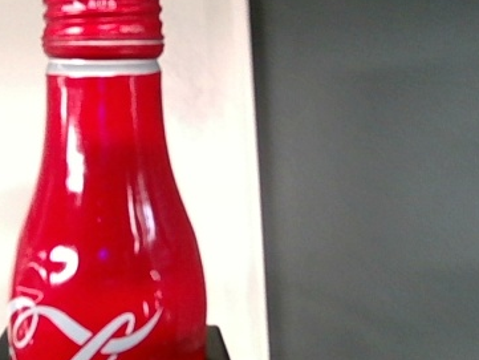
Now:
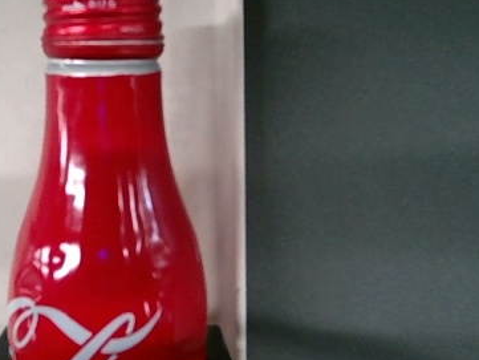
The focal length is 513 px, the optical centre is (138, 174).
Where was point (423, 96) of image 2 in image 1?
[369, 71]
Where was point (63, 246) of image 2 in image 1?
moved
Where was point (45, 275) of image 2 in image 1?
moved
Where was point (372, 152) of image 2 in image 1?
[338, 109]
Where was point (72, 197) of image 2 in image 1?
moved
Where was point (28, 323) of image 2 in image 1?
moved
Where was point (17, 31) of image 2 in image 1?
hidden
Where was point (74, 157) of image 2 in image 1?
moved
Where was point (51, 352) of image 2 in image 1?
moved
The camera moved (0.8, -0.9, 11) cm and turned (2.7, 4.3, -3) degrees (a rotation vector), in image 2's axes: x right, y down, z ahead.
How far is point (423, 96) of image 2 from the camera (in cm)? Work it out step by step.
In image 1: (369, 71)
Lens distortion: small
Corrected for the turn = (369, 71) rotated by (-2.7, -4.3, 3) degrees = (327, 109)
Parallax in x = 327 − 423 = -96 px
Pixels from centre = 327 − 138 = 189 px
Depth = (focal length × move right − pixels from centre × move ahead) ÷ parallax = (513 × 0.8 − 189 × 11) ÷ (-96) = (410.4 − 2079) ÷ (-96) = -1668.6 ÷ (-96) = 17.4 cm
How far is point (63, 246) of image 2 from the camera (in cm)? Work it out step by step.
In image 1: it moved, so can't triangulate
Estimated depth ≈ 11.1 cm
